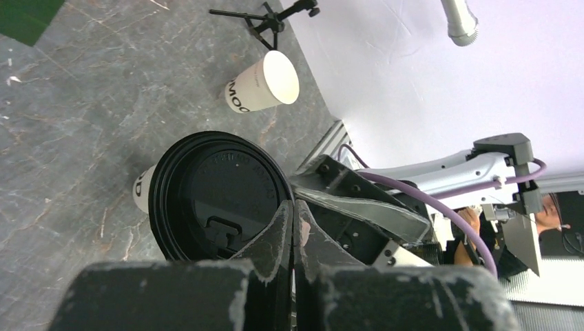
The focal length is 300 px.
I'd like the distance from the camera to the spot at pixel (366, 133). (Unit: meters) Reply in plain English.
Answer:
The z-distance from the camera to the spot at pixel (366, 133) is 0.863 meters.
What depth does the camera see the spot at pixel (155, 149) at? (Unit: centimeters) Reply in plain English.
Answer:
The distance between the lens and the spot at pixel (155, 149) is 40.9 centimeters.
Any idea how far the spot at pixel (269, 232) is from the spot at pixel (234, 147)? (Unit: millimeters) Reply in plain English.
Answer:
The direct distance between the spot at pixel (269, 232) and the spot at pixel (234, 147) works out to 83 millimeters.
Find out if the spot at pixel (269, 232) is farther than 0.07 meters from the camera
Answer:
Yes
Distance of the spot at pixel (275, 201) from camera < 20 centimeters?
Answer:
Yes
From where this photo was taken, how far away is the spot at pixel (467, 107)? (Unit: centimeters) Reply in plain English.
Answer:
The distance from the camera to the spot at pixel (467, 107) is 71.2 centimeters.
